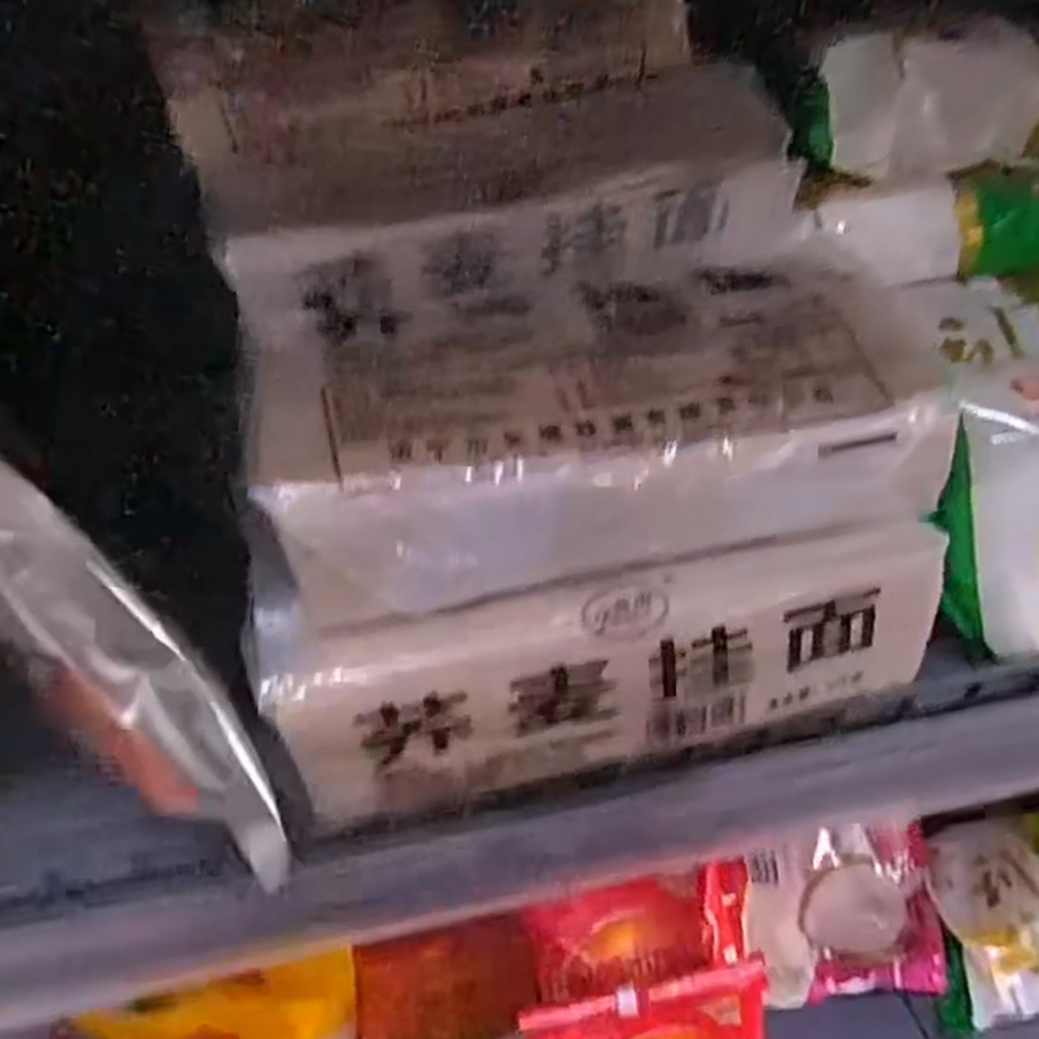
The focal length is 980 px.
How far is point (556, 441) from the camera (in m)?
0.319
